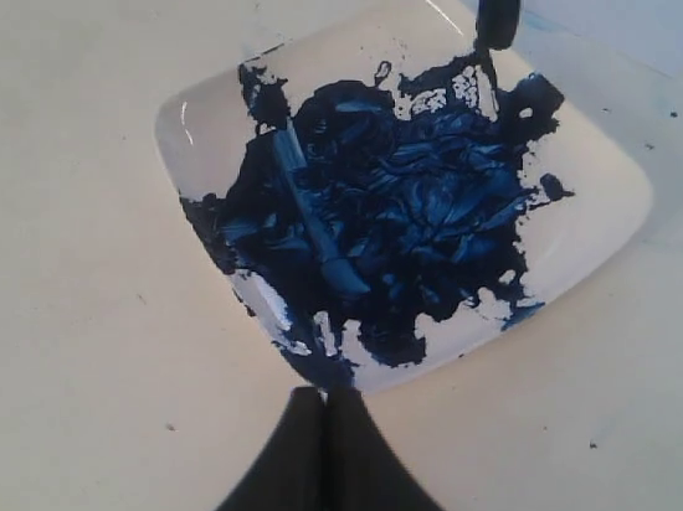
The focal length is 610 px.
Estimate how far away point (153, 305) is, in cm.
34.6
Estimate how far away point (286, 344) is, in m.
0.314
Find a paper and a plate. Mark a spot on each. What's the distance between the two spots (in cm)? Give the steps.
Paper: pixel (661, 34), depth ≈ 43.2 cm
Plate: pixel (394, 189), depth ≈ 37.2 cm
Offset across the image ≈ 22.6 cm
Depth offset = 43.2 - 37.2 = 6.0 cm
Distance = √(offset across the image² + depth offset²) = √(22.6² + 6.0²) = 23.4 cm
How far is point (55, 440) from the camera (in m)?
0.310
